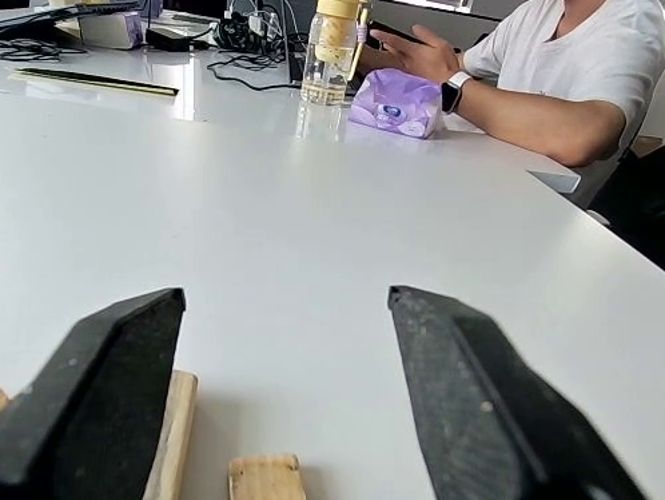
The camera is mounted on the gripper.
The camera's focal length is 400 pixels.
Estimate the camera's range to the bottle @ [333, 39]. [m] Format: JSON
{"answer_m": 0.632}
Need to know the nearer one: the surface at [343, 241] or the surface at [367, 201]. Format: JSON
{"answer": "surface at [343, 241]"}
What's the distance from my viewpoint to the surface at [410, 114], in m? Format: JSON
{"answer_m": 0.572}
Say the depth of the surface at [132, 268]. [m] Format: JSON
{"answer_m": 0.214}
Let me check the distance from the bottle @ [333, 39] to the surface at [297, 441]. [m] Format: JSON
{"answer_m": 0.622}
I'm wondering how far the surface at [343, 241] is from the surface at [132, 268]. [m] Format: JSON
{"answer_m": 0.139}
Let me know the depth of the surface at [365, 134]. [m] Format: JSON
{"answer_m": 0.553}
